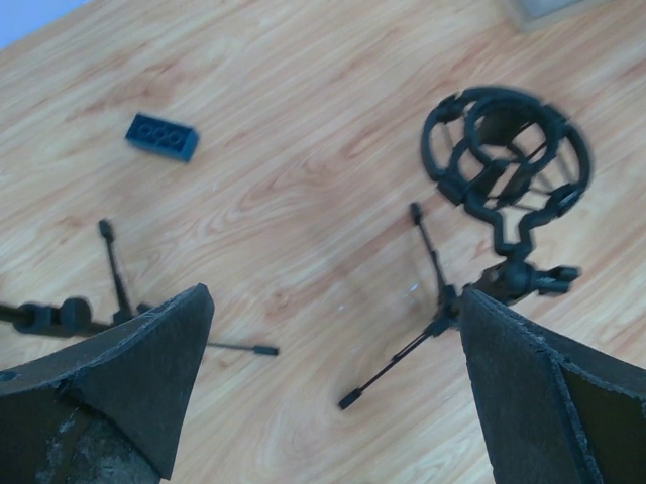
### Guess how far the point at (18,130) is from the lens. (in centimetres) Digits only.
47.3

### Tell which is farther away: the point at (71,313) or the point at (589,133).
point at (589,133)

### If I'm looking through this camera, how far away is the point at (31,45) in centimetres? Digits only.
50.5

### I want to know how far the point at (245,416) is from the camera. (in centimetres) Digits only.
37.7

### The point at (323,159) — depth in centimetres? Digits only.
44.5

